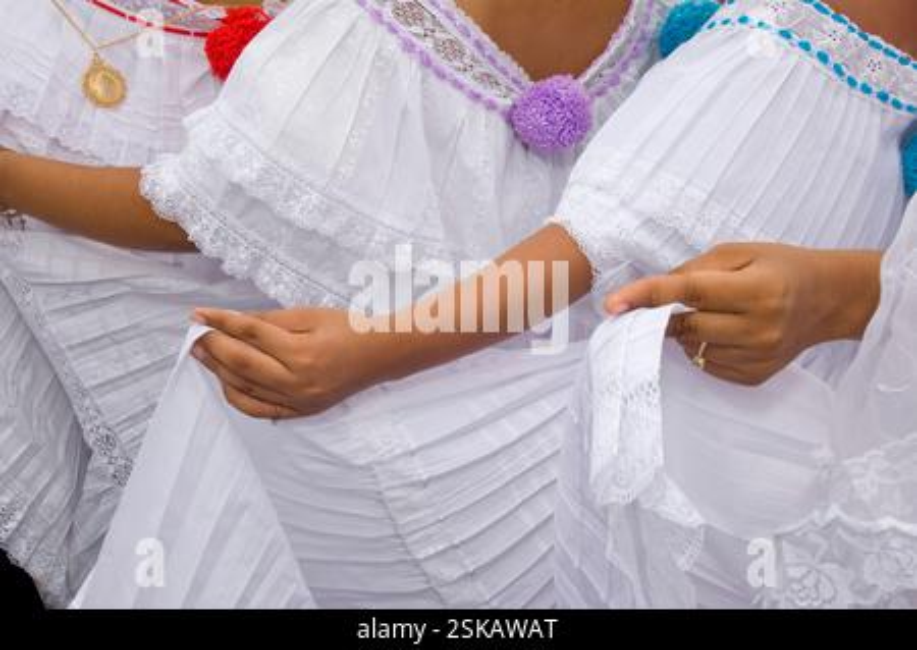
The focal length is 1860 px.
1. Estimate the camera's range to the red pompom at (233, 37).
1.41 m
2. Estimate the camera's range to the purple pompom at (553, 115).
1.35 m
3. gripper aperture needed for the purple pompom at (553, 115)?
0.06 m
